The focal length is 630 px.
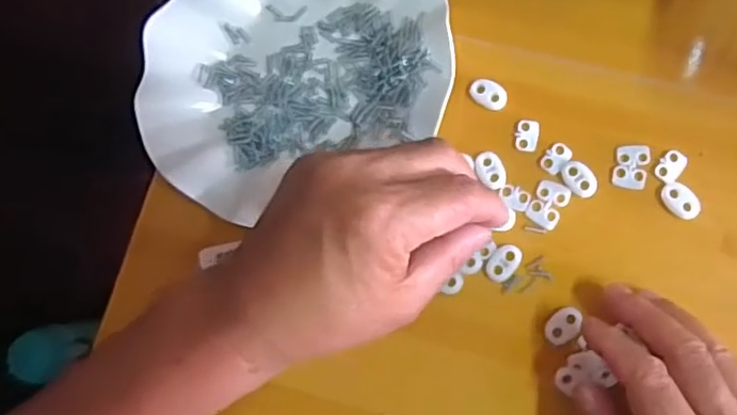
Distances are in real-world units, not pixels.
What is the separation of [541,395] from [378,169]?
0.167 m

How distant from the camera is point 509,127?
14.22 inches

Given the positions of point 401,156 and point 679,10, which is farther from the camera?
point 679,10

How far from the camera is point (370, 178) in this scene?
0.259m

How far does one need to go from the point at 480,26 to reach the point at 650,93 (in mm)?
109

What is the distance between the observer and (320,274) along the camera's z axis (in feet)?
0.851

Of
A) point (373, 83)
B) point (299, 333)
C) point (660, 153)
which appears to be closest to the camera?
point (299, 333)

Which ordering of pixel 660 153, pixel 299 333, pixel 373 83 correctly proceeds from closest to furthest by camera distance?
pixel 299 333 < pixel 660 153 < pixel 373 83

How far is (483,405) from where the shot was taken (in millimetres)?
347

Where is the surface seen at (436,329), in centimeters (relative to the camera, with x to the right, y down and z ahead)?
(4.0, 6.8, 35.7)

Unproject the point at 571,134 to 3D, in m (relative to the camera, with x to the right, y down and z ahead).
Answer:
(0.118, -0.042, 0.350)

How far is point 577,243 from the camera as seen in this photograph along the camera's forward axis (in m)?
0.343

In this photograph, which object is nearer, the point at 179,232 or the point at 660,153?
the point at 660,153

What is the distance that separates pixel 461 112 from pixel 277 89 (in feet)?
0.374

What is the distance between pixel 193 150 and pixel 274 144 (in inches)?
1.86

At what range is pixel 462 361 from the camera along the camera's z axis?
1.158 feet

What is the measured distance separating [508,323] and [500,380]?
0.100 ft

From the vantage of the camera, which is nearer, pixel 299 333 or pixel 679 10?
pixel 299 333

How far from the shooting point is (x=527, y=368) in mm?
344

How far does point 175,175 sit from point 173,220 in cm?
3.6

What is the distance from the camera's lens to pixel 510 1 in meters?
0.370

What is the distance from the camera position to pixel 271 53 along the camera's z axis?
0.403 meters

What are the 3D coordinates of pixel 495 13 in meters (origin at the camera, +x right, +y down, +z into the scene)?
(0.078, -0.119, 0.371)
